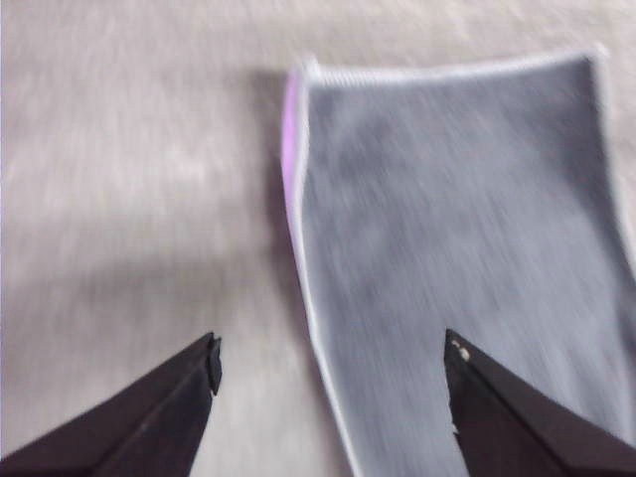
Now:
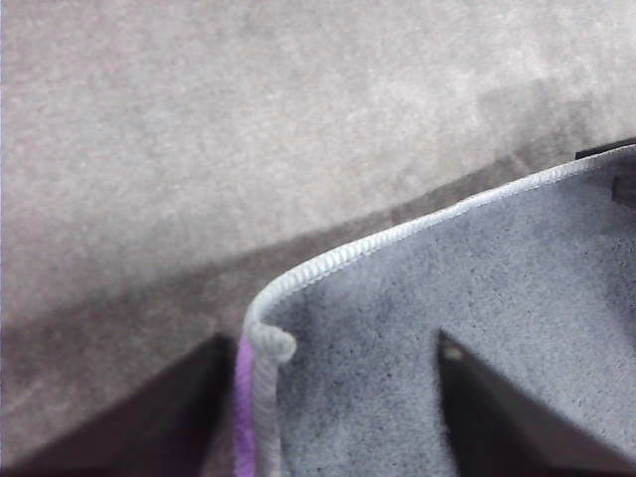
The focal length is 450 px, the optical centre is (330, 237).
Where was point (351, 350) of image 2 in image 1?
[358, 144]
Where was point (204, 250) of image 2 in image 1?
[273, 63]
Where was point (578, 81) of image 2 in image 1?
[552, 27]
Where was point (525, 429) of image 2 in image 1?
on the gripper
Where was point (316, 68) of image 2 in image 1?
out of view
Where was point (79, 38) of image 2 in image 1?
out of view
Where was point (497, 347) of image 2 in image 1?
[465, 178]
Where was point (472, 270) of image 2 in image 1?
[451, 125]
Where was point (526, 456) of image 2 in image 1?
on the gripper
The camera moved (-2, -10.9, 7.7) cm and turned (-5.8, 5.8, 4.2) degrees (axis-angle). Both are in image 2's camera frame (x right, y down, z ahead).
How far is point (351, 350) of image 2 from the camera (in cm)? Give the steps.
In image 1: (358, 144)
Lens distortion: small
With the camera's turn undone = (358, 144) rotated by (5.8, -5.8, -4.2) degrees = (304, 95)
Shift in y = 95 − 350 = -255 px
Pixels from centre = 95 − 237 = -142 px
Depth = (focal length × move down − pixels from centre × move ahead) ÷ shift = (450 × (-10.9) − (-142) × 7.7) ÷ (-255) = (-4905 − (-1093.4)) ÷ (-255) = -3811.6 ÷ (-255) = 14.9 cm
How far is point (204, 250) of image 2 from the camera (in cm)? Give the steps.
In image 1: (273, 63)
Lens distortion: small
With the camera's turn undone = (273, 63) rotated by (5.8, -5.8, -4.2) degrees = (207, 11)
Shift in y = 11 − 250 = -239 px
Pixels from centre = 11 − 237 = -226 px
Depth = (focal length × move down − pixels from centre × move ahead) ÷ shift = (450 × (-10.9) − (-226) × 7.7) ÷ (-239) = (-4905 − (-1740.2)) ÷ (-239) = -3164.8 ÷ (-239) = 13.2 cm
